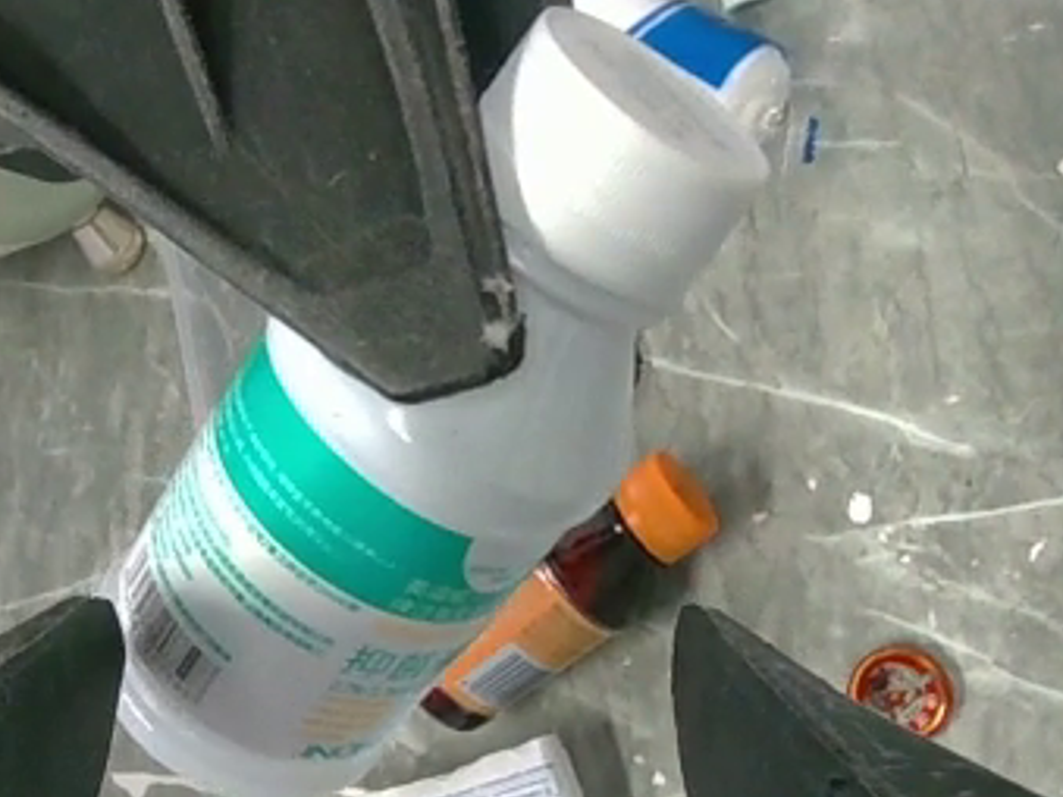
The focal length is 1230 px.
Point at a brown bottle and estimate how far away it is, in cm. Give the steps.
Position in the image: (587, 591)
Edge pixels: (452, 725), (695, 481)
Apparent size = √((695 − 452)² + (725 − 481)²) = 344 px
Actual size ≈ 10.1 cm
Distance = focal length × actual size ÷ apparent size = 1230 × 10.1 ÷ 344 = 36.1 cm
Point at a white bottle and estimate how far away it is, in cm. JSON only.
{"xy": [337, 534], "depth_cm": 13.2}
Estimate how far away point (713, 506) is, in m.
0.362
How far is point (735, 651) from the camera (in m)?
0.126
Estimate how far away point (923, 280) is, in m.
0.339
